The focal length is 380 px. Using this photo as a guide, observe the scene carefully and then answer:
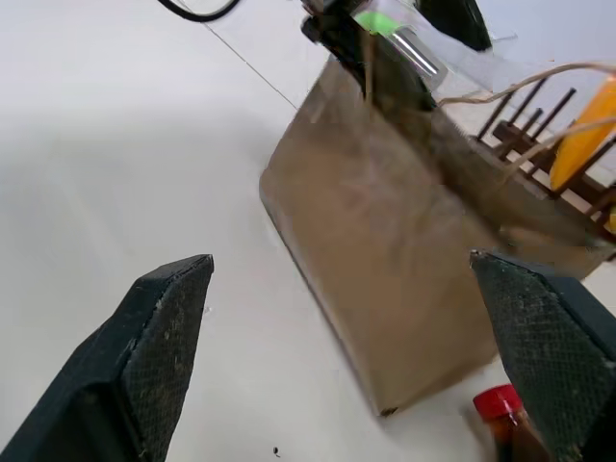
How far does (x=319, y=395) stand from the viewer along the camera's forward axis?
0.764 feet

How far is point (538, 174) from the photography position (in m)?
0.456

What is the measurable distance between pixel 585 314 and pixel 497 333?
2.5 cm

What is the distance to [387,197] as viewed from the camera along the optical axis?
221 mm

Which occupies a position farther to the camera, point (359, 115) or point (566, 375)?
point (359, 115)

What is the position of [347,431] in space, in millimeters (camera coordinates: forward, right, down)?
(223, 27, 119)

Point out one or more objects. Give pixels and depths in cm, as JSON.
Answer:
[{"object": "bag", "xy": [385, 251], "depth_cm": 22.2}]

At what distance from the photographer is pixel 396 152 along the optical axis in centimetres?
21.5

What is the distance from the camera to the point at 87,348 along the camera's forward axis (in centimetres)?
6.3

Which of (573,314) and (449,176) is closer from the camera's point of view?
(573,314)

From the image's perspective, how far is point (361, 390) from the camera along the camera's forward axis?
9.54 inches

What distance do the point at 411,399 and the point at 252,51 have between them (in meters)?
0.458

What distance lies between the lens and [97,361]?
0.060m

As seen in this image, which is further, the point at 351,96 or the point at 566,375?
the point at 351,96

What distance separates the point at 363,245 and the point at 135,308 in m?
0.179

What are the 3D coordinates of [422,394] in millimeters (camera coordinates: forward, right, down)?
(214, 68, 93)

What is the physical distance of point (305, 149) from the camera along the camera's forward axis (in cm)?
27.7

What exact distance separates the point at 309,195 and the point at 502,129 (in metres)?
0.383
